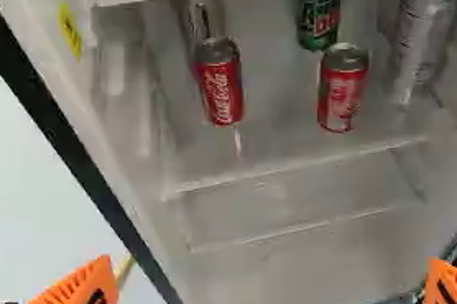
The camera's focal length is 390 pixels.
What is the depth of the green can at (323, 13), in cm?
58.0
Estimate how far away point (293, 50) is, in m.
0.671
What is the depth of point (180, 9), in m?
0.503
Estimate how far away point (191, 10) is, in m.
0.500
